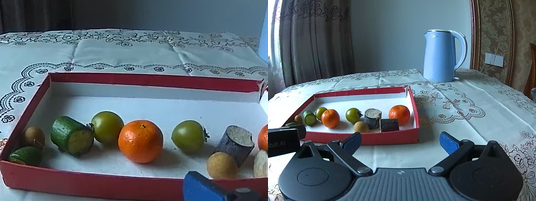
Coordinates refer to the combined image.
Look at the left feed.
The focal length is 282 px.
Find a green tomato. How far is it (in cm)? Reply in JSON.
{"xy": [108, 126], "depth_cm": 28.7}
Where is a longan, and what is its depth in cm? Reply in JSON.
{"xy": [35, 137], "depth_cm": 27.7}
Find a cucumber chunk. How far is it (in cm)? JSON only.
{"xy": [72, 136], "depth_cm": 27.2}
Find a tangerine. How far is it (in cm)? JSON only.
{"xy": [140, 141], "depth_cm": 25.8}
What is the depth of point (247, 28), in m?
1.074
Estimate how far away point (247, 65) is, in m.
0.495
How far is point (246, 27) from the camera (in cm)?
107.5
